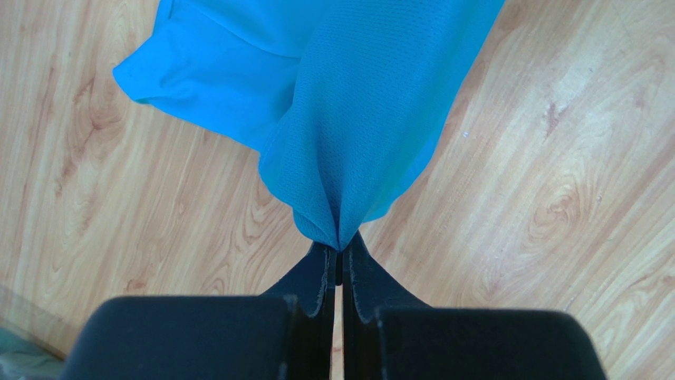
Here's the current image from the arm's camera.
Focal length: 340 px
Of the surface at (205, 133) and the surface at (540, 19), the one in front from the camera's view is the surface at (540, 19).
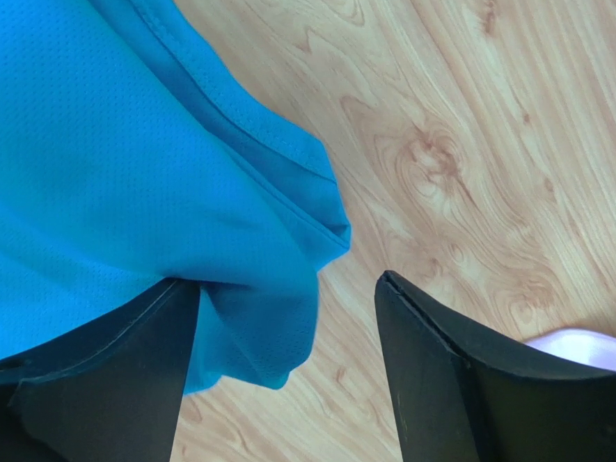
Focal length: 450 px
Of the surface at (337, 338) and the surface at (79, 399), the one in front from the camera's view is the surface at (79, 399).
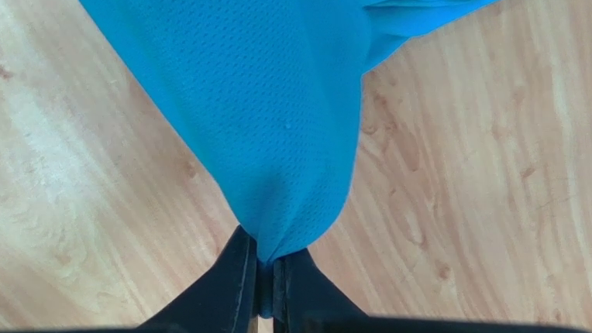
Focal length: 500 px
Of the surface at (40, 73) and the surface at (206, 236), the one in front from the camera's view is the surface at (40, 73).
